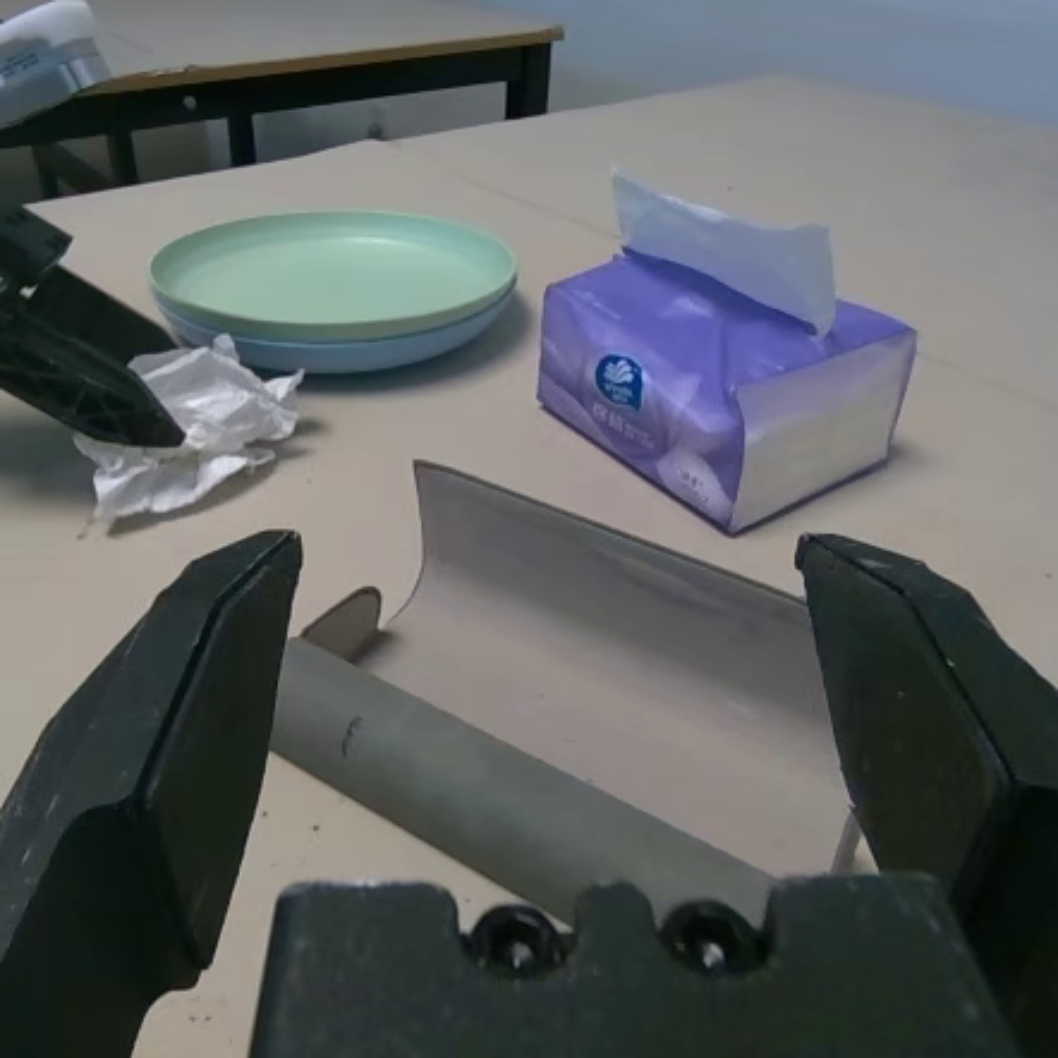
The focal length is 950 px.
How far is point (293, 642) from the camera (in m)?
0.26
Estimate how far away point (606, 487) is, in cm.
37.5
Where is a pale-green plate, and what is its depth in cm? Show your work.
Position in the image: (302, 278)
Opposite edges: (151, 276), (515, 276)
Size in pixels = 515 - 151 = 364 px
Actual size ≈ 18.7 cm
Distance = focal length · actual size / size in pixels = 950 · 18.7 / 364 = 48.8 cm
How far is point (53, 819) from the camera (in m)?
0.07
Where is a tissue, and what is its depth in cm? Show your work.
Position in the image: (228, 412)
Opposite edges: (171, 353), (207, 492)
Size in pixels = √((207 - 171)² + (492 - 353)²) = 144 px
Actual size ≈ 5.4 cm
Distance = focal length · actual size / size in pixels = 950 · 5.4 / 144 = 35.6 cm
